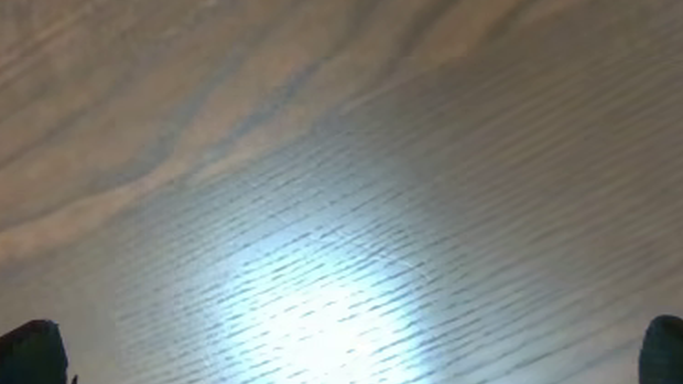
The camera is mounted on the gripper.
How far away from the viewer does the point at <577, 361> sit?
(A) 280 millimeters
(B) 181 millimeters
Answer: (A)
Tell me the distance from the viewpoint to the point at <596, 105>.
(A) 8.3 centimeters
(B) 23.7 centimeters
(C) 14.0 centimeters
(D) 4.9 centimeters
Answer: (B)
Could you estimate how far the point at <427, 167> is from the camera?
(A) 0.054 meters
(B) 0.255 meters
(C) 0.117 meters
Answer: (B)
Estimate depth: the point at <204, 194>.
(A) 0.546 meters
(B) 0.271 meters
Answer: (B)
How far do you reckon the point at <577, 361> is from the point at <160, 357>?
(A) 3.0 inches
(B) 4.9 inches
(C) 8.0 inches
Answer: (C)
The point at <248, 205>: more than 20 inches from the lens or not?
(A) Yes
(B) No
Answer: (B)
